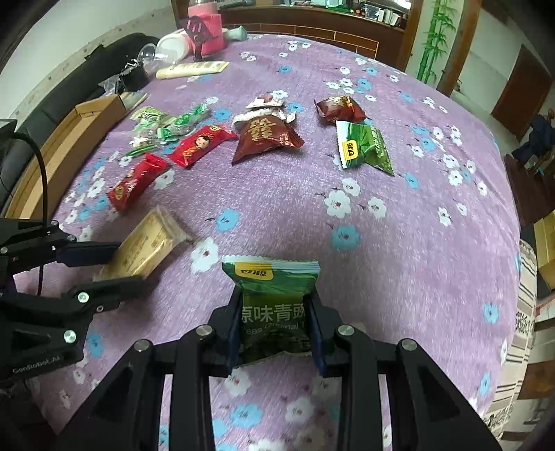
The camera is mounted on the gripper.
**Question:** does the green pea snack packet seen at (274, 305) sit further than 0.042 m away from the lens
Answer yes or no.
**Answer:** yes

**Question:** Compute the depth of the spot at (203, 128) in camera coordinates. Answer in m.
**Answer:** 0.183

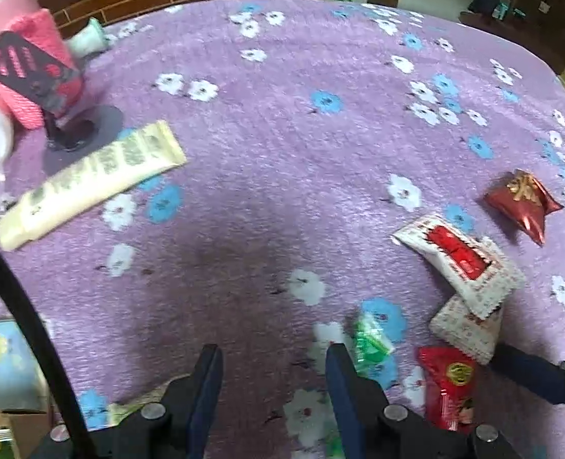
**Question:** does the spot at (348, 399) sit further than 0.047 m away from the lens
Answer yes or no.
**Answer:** yes

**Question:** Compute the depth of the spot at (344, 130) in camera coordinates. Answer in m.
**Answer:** 0.206

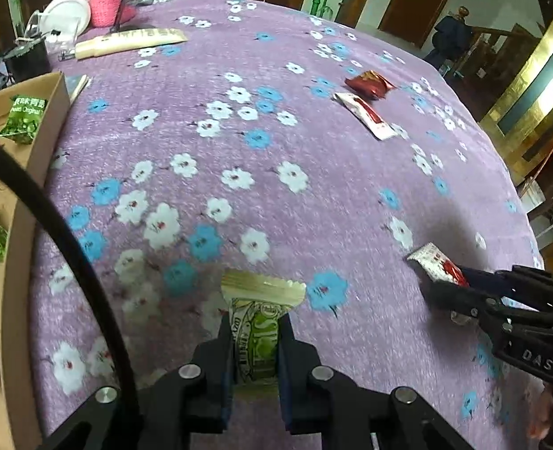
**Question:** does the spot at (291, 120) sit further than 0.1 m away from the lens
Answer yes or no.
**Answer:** yes

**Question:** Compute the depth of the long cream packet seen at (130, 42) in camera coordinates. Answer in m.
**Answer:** 0.236

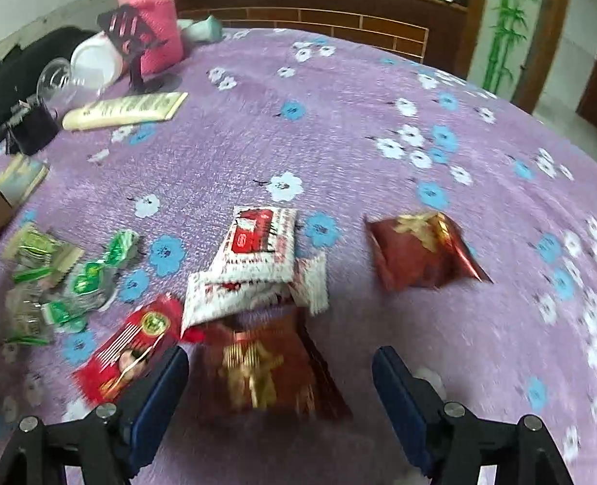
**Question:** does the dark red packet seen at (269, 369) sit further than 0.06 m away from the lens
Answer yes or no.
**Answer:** yes

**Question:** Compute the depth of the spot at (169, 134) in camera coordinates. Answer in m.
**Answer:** 0.221

